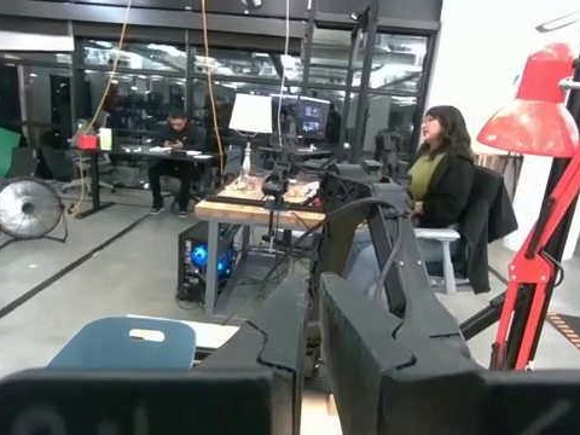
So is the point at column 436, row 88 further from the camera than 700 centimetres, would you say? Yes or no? No.
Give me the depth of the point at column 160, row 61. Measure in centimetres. Approximately 478.3 centimetres.
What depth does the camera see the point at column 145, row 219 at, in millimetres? Estimated at 4430 millimetres.
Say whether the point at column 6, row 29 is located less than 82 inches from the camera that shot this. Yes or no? No.
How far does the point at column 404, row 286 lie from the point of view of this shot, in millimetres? Around 421 millimetres.
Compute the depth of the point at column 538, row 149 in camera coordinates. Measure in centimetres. I'd estimate 49.3 centimetres.
